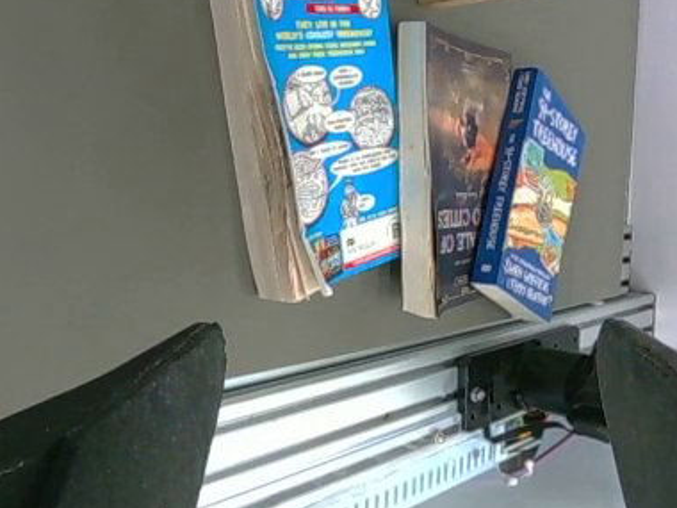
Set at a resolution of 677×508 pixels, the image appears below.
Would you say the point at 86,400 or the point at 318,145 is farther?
the point at 318,145

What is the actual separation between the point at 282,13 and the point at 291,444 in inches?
11.17

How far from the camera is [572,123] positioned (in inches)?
25.42

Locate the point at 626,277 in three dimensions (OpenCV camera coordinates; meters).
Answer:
(0.362, 0.029, 0.845)

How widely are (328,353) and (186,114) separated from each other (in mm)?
195

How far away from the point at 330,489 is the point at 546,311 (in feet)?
0.851

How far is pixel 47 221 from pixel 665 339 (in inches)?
30.65

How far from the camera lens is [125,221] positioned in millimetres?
392

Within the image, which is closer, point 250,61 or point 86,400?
point 86,400

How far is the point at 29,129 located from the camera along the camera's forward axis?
353mm

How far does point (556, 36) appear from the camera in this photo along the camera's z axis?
66.1 centimetres

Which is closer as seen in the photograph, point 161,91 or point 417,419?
point 161,91

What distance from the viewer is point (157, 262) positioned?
0.408m

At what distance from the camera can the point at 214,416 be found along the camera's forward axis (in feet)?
0.481

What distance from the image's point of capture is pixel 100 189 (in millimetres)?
380

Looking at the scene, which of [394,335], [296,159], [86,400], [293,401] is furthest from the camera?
[394,335]

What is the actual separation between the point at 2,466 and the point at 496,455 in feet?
2.069

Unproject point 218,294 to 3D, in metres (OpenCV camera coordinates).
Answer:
(-0.073, 0.025, 0.436)

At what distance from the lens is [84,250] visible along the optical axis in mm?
379

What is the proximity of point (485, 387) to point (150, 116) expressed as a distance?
0.382 meters

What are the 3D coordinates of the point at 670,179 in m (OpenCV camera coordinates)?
(0.415, -0.094, 0.832)

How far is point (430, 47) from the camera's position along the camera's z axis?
0.485m

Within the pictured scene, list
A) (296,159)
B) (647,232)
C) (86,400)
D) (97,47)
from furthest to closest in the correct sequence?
1. (647,232)
2. (296,159)
3. (97,47)
4. (86,400)
